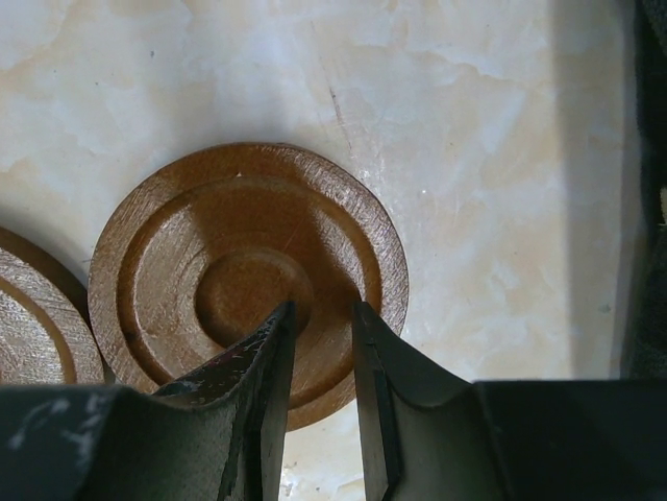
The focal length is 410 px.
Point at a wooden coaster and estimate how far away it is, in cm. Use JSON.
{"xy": [237, 230], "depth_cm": 13.8}
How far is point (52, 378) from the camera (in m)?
0.137
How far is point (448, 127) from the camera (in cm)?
14.6
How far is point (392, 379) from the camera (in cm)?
8.0
